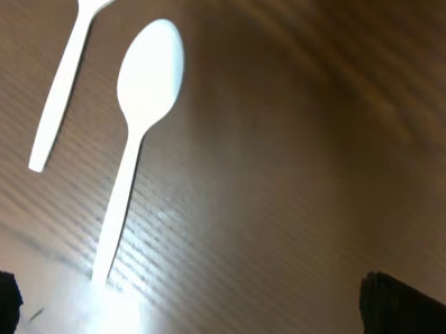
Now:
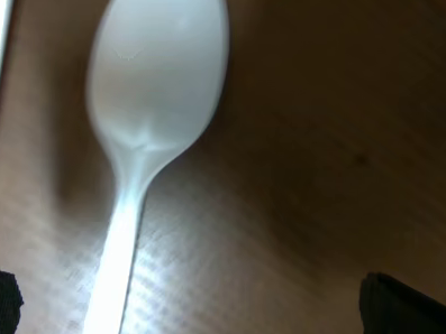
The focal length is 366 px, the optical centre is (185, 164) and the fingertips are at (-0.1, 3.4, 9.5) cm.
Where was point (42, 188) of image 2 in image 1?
[89, 138]
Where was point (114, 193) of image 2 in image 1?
[126, 139]
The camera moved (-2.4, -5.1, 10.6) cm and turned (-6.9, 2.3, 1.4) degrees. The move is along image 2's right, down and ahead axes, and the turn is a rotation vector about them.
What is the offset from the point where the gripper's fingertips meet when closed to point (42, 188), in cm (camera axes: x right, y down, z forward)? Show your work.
Match in image 1: (89, 138)
Lens distortion: small
Corrected for the turn = (89, 138) rotated by (6.9, -2.3, -1.4) degrees = (70, 95)
Disparity in y = 95 - 188 = -93 px
Pixels from centre = 95 - 164 = -69 px
Depth = (focal length · move down - pixels from centre · move ahead) / disparity = (366 · (-5.1) - (-69) · 10.6) / (-93) = (-1866.6 - (-731.4)) / (-93) = -1135.2 / (-93) = 12.2 cm
Right of the camera = (x - centre x) · depth / focal length = (42 - 185) · 12.2 / 366 = -4.8 cm
Down from the camera = (y - centre y) · depth / focal length = (188 - 164) · 12.2 / 366 = 0.8 cm
From the fingertips = (right, down, depth) - fingertips = (-4.8, 0.8, 12.2) - (-0.1, 3.4, 9.5) = (-4.7, -2.6, 2.7) cm
Would closing now pinch that exact spot? no
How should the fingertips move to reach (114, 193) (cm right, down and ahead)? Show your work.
Match in image 1: (126, 139)
Lens distortion: small
Corrected for the turn = (126, 139) rotated by (6.9, -2.3, -1.4) degrees = (109, 95)
Disparity in y = 95 - 193 = -98 px
Pixels from centre = 95 - 164 = -69 px
Depth = (focal length · move down - pixels from centre · move ahead) / disparity = (366 · (-5.1) - (-69) · 10.6) / (-98) = (-1866.6 - (-731.4)) / (-98) = -1135.2 / (-98) = 11.6 cm
Right of the camera = (x - centre x) · depth / focal length = (114 - 185) · 11.6 / 366 = -2.3 cm
Down from the camera = (y - centre y) · depth / focal length = (193 - 164) · 11.6 / 366 = 0.9 cm
From the fingertips = (right, down, depth) - fingertips = (-2.3, 0.9, 11.6) - (-0.1, 3.4, 9.5) = (-2.2, -2.5, 2.1) cm
Would closing now pinch that exact spot? no
